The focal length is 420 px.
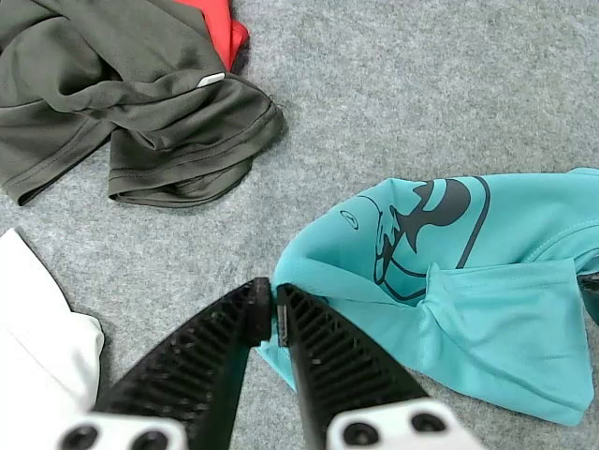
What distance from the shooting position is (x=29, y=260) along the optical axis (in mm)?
330

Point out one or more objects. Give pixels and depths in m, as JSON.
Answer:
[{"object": "dark grey shirt", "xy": [140, 93], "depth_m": 0.267}, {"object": "white shirt", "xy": [37, 327], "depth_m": 0.322}, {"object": "red shirt", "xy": [219, 33], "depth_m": 0.318}]

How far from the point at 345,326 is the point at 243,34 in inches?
11.28

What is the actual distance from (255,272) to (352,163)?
0.109 m

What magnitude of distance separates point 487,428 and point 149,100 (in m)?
0.308

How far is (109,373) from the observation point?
0.315 metres

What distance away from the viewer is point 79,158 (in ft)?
1.100

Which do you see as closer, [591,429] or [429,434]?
[429,434]

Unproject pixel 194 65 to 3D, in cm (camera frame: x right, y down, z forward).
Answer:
(-6.4, -10.7, 29.4)

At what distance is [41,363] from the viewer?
319 millimetres

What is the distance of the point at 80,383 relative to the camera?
31.2cm

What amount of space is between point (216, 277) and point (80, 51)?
0.626 ft

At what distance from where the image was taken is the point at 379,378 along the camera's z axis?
0.295 ft

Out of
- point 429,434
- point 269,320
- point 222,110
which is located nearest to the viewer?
point 429,434

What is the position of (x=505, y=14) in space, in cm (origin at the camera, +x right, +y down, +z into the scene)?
(16.7, -15.7, 32.5)

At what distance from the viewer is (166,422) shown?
76mm

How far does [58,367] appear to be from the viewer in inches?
12.45

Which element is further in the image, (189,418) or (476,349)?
(476,349)
